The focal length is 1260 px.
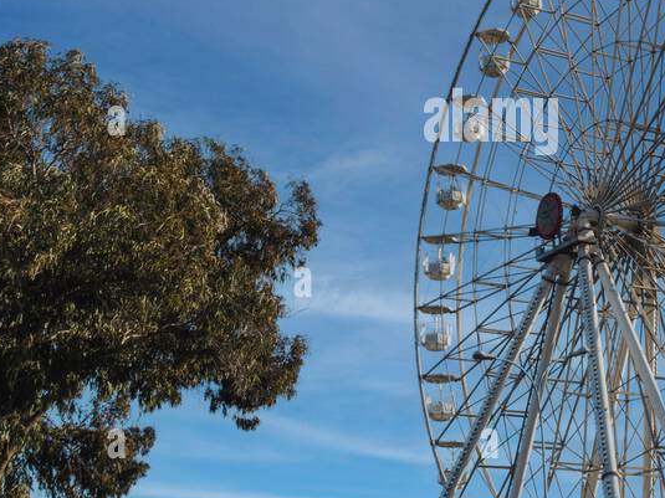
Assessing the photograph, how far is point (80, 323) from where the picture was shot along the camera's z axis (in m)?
25.8

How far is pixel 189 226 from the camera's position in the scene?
27.2m

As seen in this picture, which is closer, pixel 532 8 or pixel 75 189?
pixel 75 189

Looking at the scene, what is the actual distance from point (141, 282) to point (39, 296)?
195 centimetres

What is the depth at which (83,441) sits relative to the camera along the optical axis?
3047 centimetres

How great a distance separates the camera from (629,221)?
2681 cm

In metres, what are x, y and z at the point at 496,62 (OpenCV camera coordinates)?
(4.28, -4.88, 32.63)

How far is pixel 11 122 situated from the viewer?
27.6 meters

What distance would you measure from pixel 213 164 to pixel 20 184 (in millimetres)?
6011

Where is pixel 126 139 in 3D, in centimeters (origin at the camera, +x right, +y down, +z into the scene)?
(-443, -239, 2809)

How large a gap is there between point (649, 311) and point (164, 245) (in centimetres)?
1023

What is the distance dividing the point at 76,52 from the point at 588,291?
12278mm

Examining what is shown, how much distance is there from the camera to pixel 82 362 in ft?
88.0

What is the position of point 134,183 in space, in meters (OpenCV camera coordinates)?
(-4.13, -1.41, 27.40)

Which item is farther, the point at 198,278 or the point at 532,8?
the point at 532,8

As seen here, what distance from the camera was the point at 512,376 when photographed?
28567 millimetres

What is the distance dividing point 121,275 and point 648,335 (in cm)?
1097

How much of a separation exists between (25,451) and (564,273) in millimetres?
12994

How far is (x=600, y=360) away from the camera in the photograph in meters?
25.0

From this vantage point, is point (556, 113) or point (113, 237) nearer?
point (113, 237)

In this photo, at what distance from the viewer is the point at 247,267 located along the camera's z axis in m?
30.3
